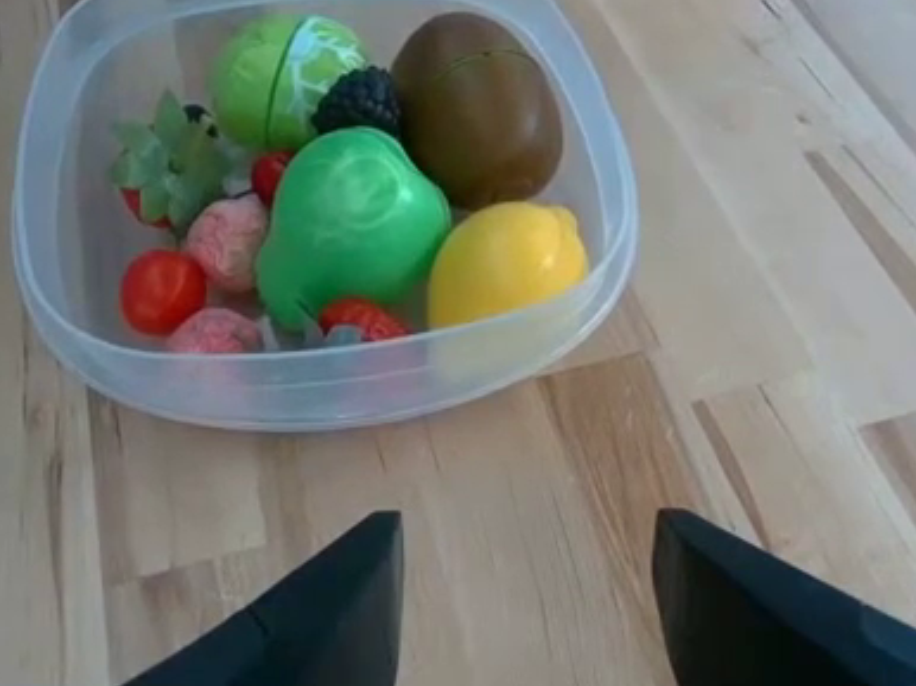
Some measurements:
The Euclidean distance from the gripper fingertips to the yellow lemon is 114 millimeters.
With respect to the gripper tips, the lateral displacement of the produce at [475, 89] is 8 millimeters to the left.
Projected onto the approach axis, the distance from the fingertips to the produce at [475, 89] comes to 151 millimeters.
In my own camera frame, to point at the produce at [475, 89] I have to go up.
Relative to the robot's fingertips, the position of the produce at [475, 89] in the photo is higher.
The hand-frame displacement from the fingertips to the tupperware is 119 millimeters to the left, 82 millimeters up and 183 millimeters forward.
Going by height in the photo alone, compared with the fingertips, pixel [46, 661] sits lower.
